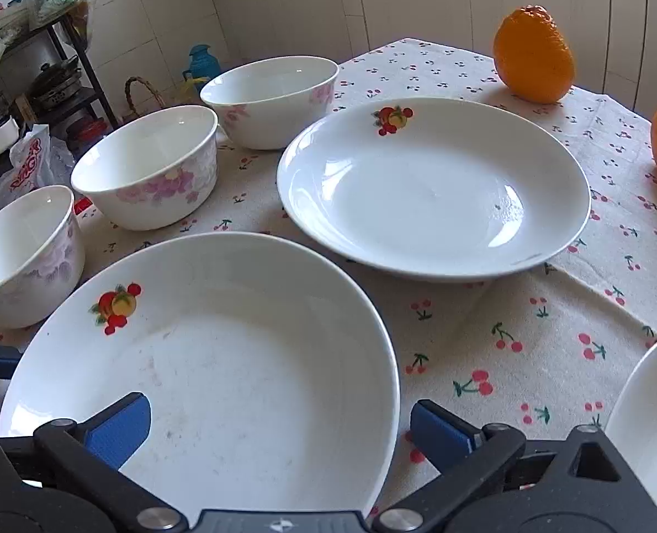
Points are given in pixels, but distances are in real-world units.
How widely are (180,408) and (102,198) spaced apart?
0.464 ft

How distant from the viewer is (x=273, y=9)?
54.34 inches

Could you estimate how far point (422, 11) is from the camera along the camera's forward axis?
3.271 ft

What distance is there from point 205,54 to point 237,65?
27.5 cm

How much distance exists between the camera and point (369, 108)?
0.945 ft

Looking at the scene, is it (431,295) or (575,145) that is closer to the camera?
(431,295)

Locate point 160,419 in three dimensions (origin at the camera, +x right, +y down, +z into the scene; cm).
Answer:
(-7.5, 6.9, 16.5)

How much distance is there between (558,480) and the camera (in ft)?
0.204

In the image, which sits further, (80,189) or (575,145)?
(575,145)

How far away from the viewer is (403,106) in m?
0.291

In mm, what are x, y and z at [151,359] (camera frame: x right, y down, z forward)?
(-88, 46, 189)

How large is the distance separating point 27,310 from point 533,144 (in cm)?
34.0

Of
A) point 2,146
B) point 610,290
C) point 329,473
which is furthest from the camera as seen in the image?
point 2,146

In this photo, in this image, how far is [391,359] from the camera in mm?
141

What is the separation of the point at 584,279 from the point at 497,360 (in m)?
0.079

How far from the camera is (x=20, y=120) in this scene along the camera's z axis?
102.6cm

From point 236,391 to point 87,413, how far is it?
80 millimetres

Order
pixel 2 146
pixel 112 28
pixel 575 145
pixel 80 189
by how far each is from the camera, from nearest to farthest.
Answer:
pixel 80 189
pixel 575 145
pixel 2 146
pixel 112 28

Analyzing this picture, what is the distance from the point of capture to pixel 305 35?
4.526 feet

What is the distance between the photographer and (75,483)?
2.30 inches

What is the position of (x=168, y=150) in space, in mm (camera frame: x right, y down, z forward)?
(-122, -93, 296)

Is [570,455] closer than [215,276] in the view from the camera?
Yes

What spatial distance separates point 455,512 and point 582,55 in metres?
1.066
